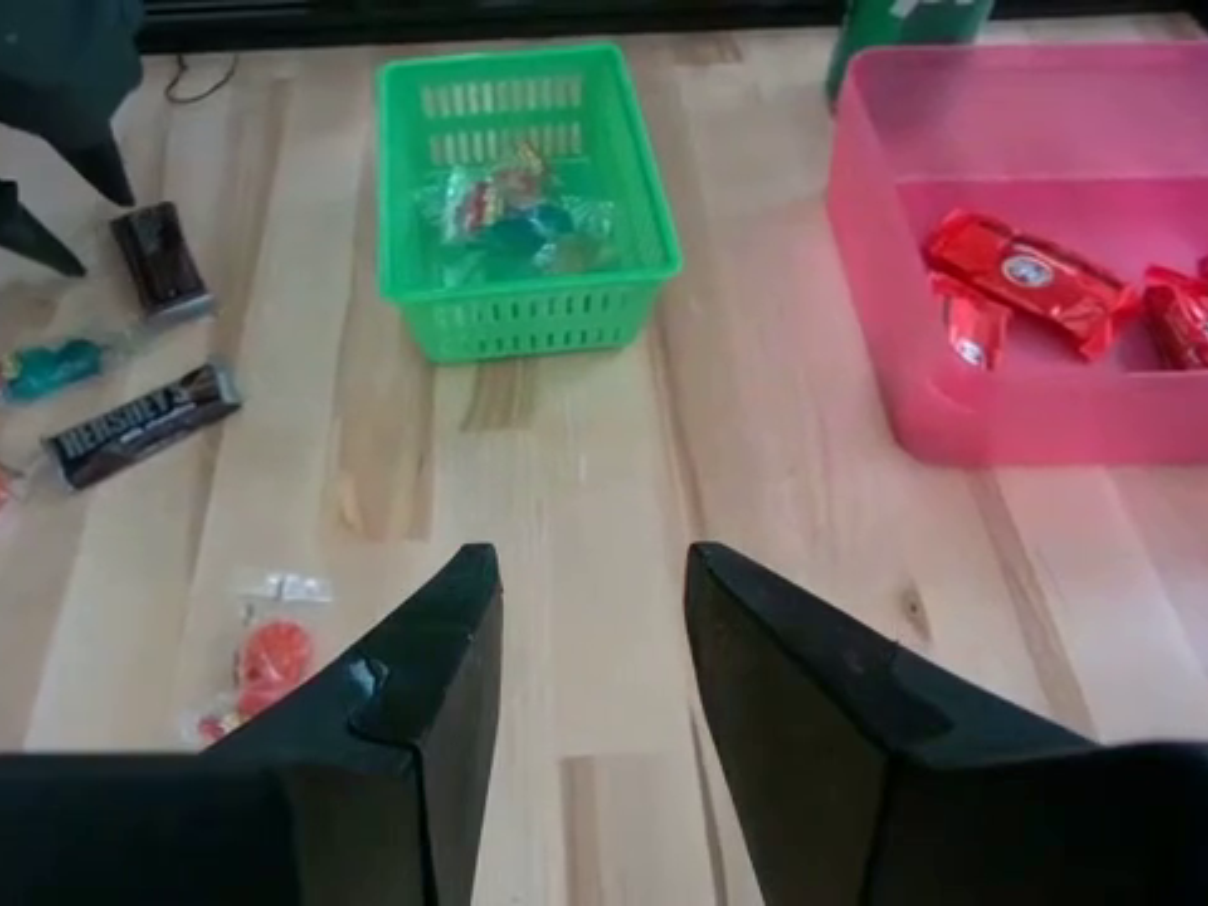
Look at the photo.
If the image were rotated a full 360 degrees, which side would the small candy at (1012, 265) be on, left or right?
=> Right
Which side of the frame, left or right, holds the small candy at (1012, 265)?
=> Right
